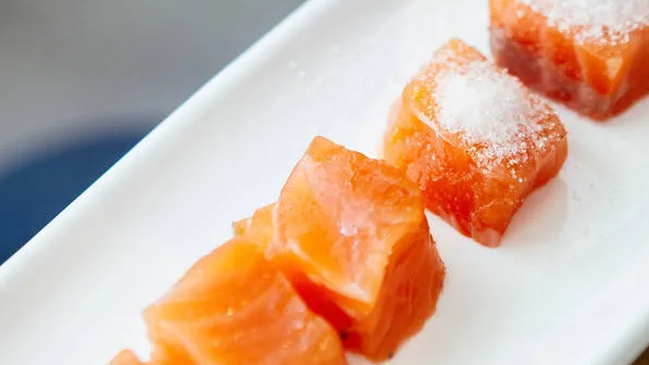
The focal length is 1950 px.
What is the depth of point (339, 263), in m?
0.32
